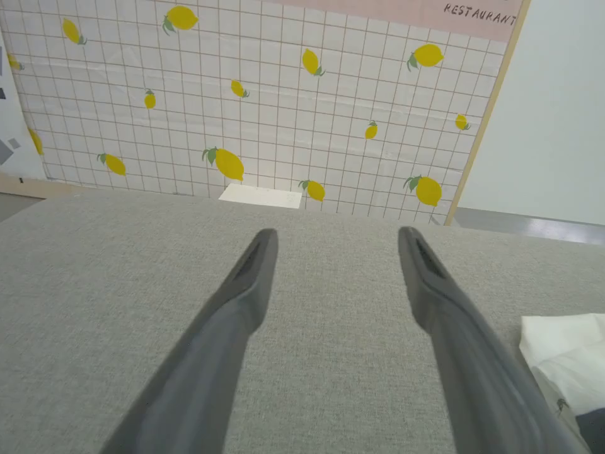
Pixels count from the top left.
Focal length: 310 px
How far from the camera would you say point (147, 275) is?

About 28.6 cm

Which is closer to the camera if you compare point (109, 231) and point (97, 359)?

Point (97, 359)

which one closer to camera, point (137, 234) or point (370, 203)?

Point (137, 234)

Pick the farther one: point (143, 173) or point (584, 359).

Point (143, 173)

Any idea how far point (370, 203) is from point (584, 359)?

About 76.6 cm

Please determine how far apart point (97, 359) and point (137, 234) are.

About 15.7 cm

